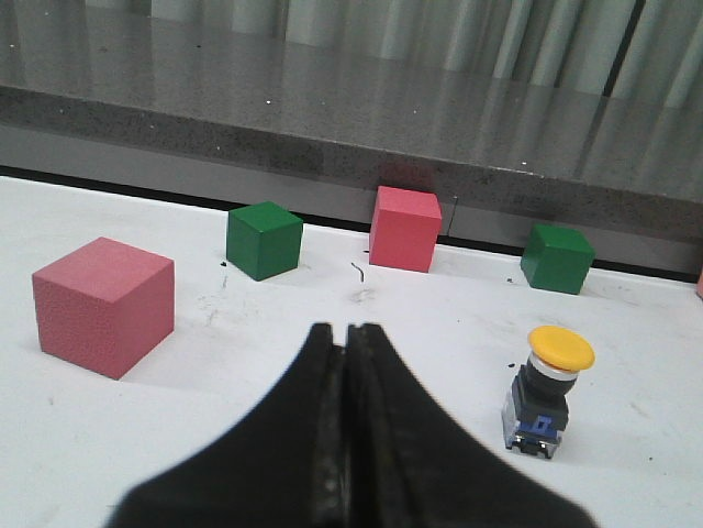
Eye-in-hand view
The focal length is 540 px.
point [23, 272] distance from lens - 43 cm.
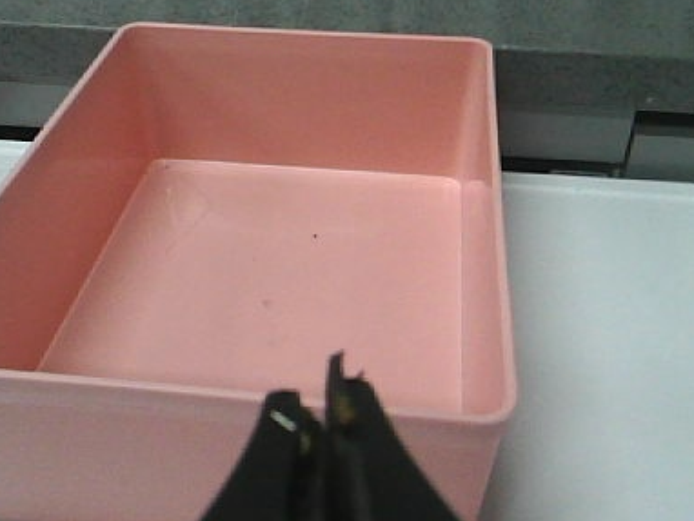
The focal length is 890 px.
point [467, 491] distance from lens - 34 cm.
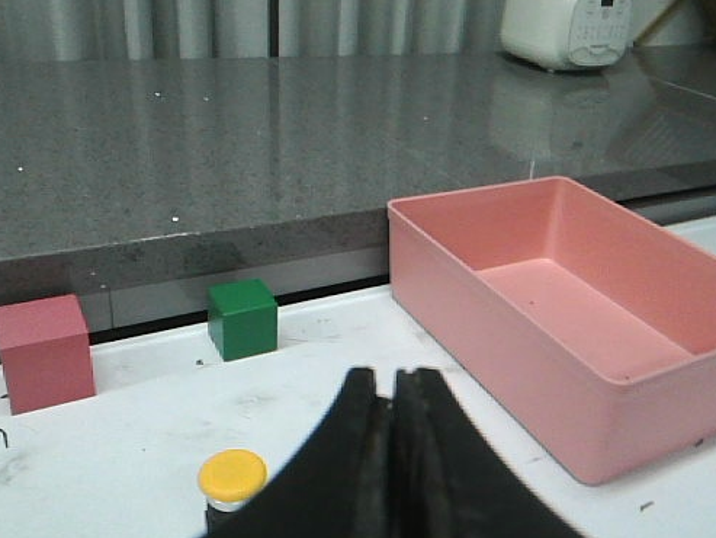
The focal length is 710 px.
point [538, 85] distance from lens - 120 cm.
